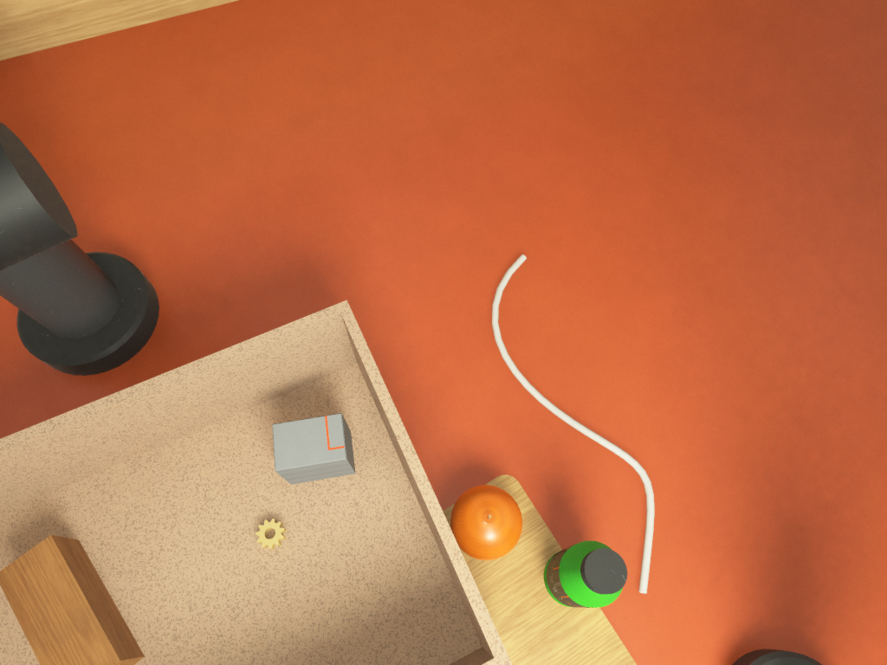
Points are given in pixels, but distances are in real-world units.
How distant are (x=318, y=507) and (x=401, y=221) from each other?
0.324 metres

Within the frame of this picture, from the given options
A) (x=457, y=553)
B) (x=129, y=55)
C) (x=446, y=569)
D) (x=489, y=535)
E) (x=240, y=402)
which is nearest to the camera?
(x=457, y=553)

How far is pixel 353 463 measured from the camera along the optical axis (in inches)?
22.37

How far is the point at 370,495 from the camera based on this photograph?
1.850 ft

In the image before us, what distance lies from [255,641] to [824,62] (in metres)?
0.945

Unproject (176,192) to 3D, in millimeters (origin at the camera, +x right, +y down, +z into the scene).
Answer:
(-309, -162, 706)

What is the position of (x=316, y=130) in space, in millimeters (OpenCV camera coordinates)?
(-155, -247, 746)

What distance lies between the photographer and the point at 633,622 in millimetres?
528

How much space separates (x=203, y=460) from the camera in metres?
0.575

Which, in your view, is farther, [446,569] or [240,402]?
[240,402]

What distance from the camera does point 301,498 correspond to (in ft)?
1.845

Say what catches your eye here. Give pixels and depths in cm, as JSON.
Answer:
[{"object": "bottle", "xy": [585, 575], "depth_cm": 42.5}, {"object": "box", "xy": [313, 448], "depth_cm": 51.7}]

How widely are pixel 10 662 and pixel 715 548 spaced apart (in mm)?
611

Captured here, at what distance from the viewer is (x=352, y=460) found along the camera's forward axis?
1.828ft

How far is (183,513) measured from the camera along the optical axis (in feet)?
1.822

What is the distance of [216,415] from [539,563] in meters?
0.326

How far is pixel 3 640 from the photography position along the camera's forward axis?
1.681 feet

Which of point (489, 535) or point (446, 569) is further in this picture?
point (446, 569)
